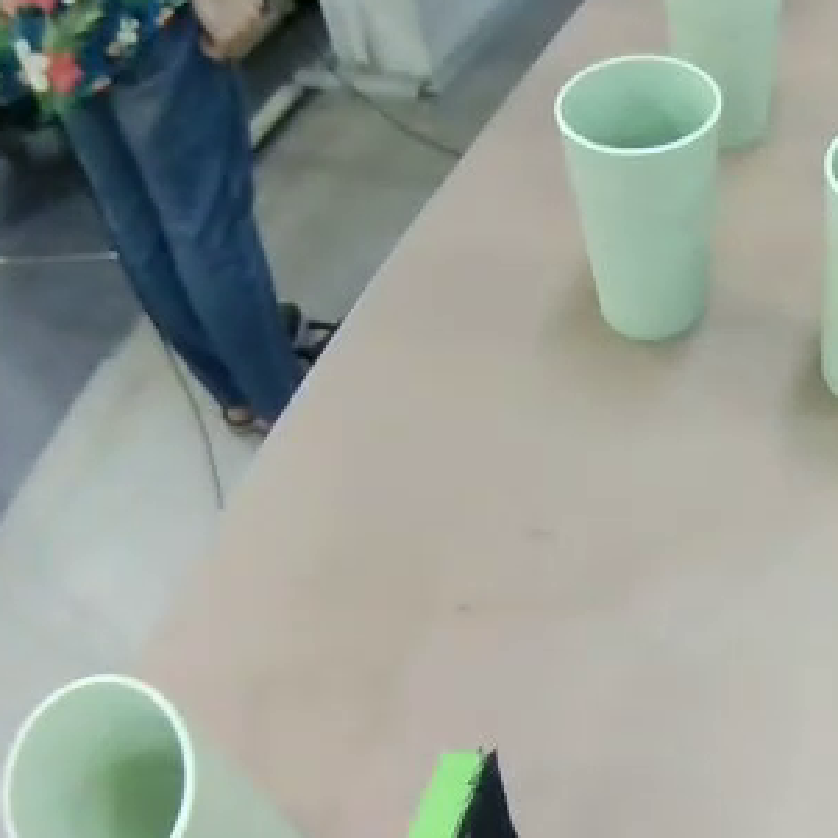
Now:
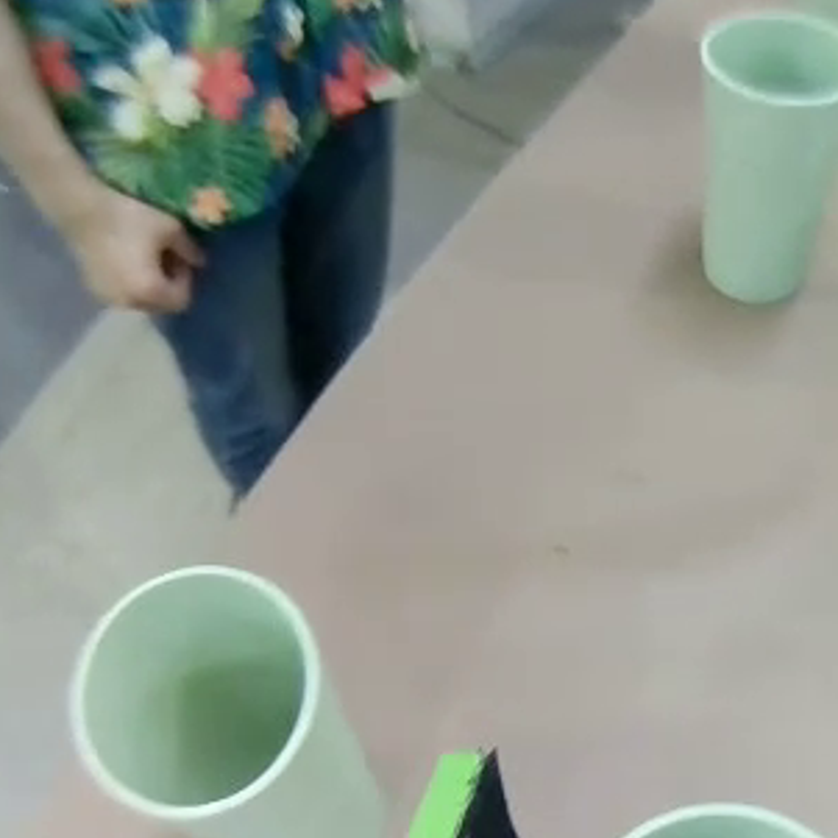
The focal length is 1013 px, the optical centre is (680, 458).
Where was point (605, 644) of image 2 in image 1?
[515, 695]
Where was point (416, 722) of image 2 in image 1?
[344, 781]
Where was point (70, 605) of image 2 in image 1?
[88, 664]
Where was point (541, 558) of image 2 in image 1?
[452, 615]
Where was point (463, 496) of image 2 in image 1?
[379, 561]
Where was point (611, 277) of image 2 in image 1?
[514, 327]
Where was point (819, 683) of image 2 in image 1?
[722, 718]
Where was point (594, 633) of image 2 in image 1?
[504, 685]
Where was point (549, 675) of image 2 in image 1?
[463, 728]
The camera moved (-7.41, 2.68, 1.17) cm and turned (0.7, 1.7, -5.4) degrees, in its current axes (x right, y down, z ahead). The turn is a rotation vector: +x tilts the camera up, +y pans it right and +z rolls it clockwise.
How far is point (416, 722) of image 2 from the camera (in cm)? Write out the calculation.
Match in image 1: (344, 781)
Lens distortion: too large to triangulate
Estimated depth: about 45.9 cm
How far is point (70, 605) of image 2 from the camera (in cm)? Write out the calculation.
Match in image 1: (88, 664)
Lens distortion: too large to triangulate
Estimated depth: about 144.9 cm
